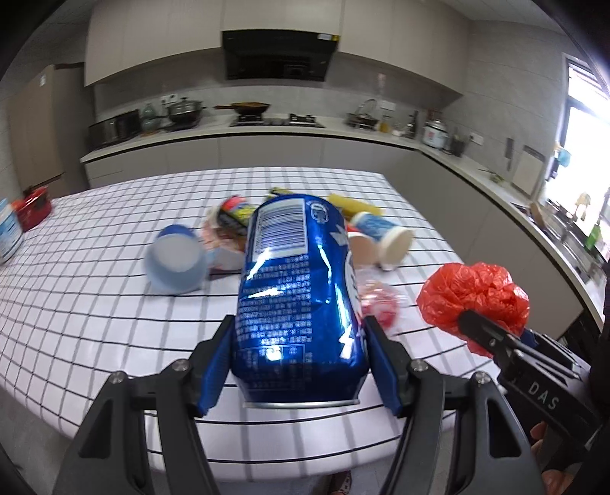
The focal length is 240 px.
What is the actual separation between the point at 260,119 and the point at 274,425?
1911mm

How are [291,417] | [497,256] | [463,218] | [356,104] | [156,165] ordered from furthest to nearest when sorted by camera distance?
[356,104], [156,165], [463,218], [497,256], [291,417]

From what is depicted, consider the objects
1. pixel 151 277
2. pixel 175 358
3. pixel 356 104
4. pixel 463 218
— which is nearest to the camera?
pixel 175 358

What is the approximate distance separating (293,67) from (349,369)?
2138mm

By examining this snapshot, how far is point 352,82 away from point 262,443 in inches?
93.34

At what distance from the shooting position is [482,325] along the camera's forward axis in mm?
103

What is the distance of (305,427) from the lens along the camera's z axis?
166 millimetres

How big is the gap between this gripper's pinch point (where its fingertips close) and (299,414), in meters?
0.114

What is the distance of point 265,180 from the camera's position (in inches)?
21.62

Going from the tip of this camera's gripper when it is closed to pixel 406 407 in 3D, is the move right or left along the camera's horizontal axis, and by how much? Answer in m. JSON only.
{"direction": "right", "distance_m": 0.035}

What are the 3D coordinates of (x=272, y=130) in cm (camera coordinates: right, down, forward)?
(-17.2, -91.0, 145.5)

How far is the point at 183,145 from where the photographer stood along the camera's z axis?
140.8cm

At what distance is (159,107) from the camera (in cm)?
154.0

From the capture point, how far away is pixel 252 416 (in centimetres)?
17.1

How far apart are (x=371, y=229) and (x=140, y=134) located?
2240 millimetres

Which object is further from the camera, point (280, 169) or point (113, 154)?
point (113, 154)

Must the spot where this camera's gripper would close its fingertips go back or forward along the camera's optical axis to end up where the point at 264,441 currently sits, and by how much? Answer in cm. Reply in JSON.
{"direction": "forward", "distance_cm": 2.2}

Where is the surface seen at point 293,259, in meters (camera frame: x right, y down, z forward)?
(-0.001, 0.000, 0.096)

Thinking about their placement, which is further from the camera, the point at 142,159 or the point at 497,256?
the point at 142,159

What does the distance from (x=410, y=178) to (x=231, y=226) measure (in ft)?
6.517

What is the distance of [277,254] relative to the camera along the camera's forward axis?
9.9 centimetres

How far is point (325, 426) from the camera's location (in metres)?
0.167

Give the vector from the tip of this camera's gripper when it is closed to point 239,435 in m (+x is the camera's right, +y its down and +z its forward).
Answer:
(-0.050, 0.117, 0.024)

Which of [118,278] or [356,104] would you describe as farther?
[356,104]

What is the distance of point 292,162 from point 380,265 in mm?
1505

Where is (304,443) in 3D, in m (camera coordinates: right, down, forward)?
(0.006, 0.158, 0.154)

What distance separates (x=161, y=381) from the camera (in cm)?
6.0
